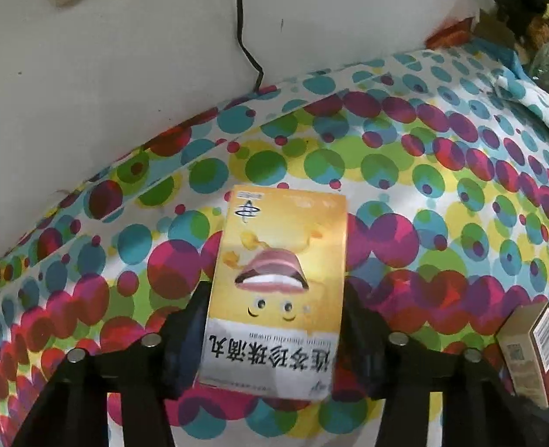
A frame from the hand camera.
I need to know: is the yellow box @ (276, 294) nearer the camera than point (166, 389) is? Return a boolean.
False
